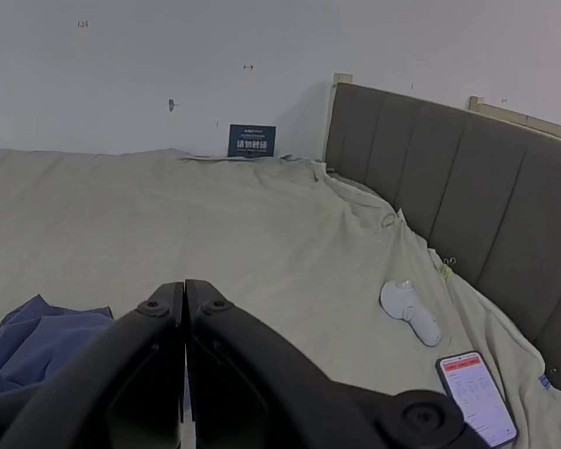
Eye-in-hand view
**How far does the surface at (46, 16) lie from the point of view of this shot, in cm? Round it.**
77 cm.

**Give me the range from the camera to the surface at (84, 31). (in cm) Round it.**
85 cm.

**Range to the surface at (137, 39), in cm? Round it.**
93 cm.

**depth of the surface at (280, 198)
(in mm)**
853 mm.

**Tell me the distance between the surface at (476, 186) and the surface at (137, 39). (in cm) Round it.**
108 cm.

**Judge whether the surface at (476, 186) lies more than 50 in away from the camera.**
No.

